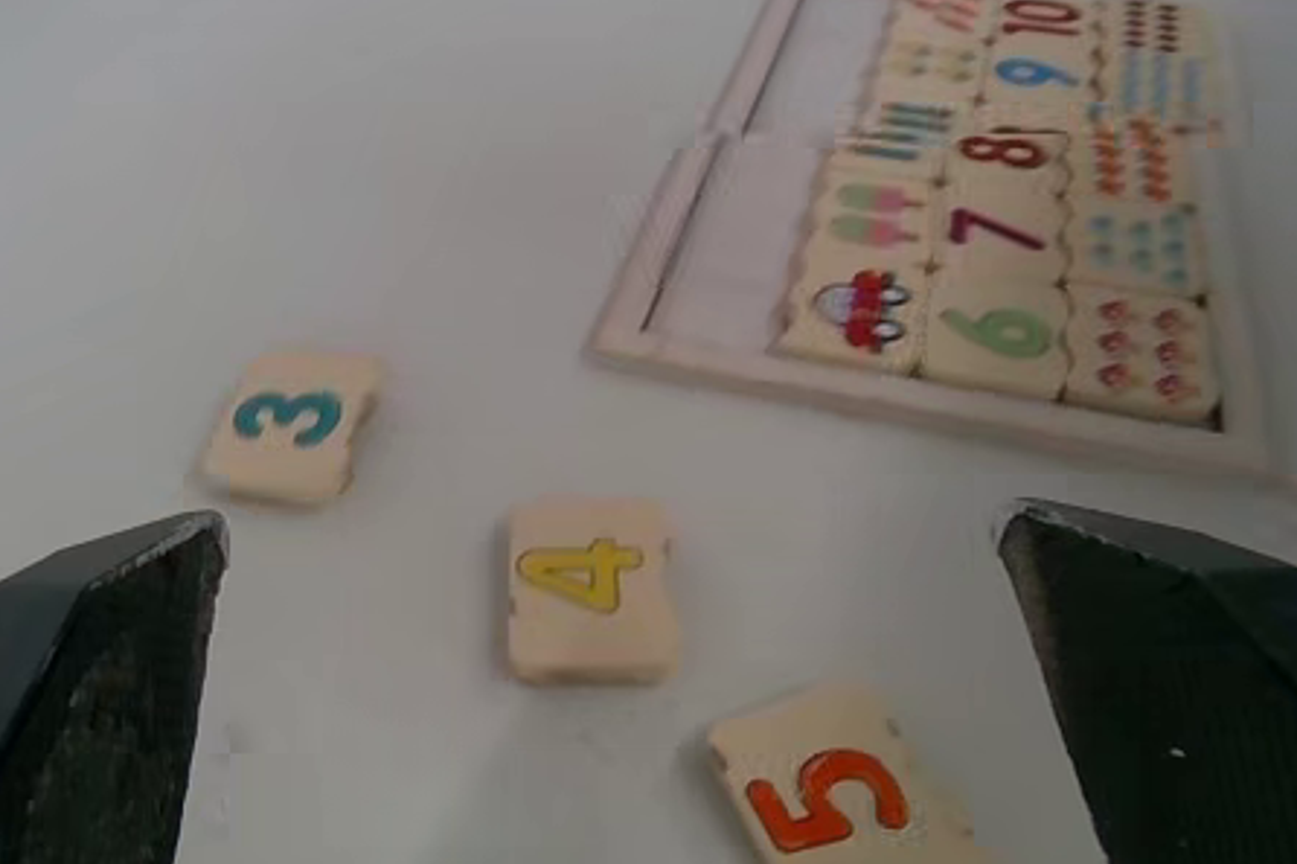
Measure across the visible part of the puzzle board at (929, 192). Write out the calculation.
Physical span ~ 13.0 cm
Opposite edges: (684, 149), (1234, 246)
Apparent span = sqrt((1234 - 684)**2 + (246 - 149)**2) = 558 px
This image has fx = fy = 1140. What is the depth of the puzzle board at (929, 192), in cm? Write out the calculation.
Depth = focal length * physical span / apparent span = 1140 * 13.0 / 558 = 26.6 cm
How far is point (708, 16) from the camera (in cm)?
35.9
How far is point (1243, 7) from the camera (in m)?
0.346
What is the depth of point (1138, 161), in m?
0.280
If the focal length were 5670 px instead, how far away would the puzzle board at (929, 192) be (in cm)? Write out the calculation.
Depth = focal length * physical span / apparent span = 5670 * 13.0 / 558 = 132.1 cm
